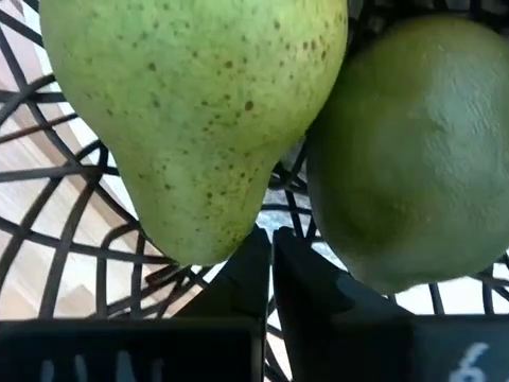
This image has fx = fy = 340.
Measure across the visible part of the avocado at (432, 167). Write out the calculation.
Physical size ≈ 7.5 cm
Edge pixels: (397, 22), (459, 277)
Size in the image = √((459 - 397)² + (277 - 22)²) = 262 px
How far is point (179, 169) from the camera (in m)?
0.08
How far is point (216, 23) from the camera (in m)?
0.06
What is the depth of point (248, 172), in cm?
8.7
